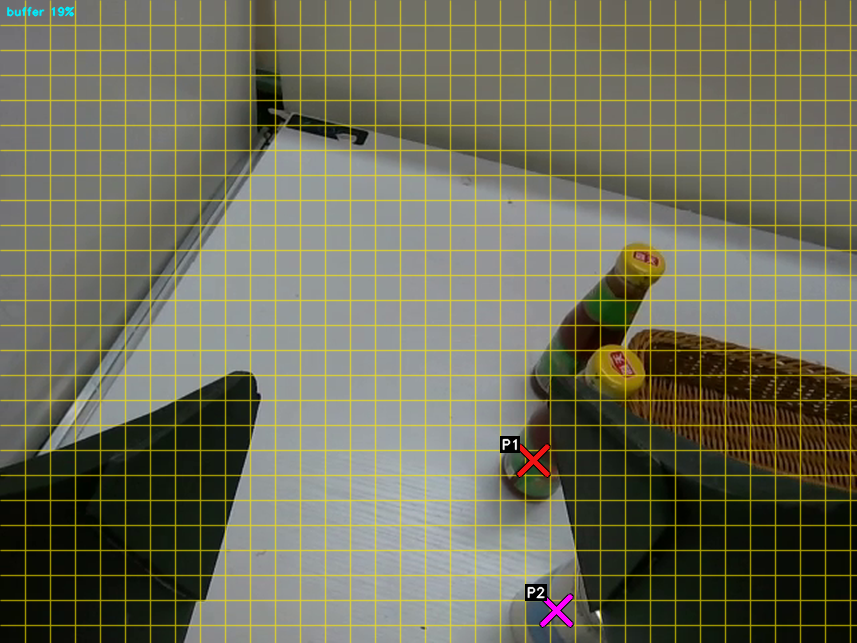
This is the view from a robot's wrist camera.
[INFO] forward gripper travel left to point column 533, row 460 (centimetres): 9.6
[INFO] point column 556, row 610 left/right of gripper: right
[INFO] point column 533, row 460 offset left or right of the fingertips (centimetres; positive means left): -9.4
